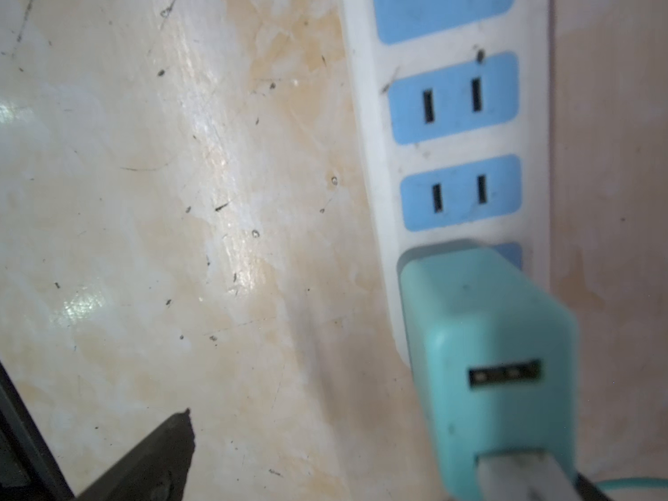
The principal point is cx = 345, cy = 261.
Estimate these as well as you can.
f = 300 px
If the camera's axes are x right, y down, z forward, what are the coordinates of the USB port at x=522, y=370 relative to the camera, in millimetres?
Answer: (34, 20, 55)
Could you work out the 3D offset from the gripper's fingertips to the short power strip? Three numbers please, in millimetres, along the camera axes: x right, y down, z forward.
Answer: (31, -98, -15)
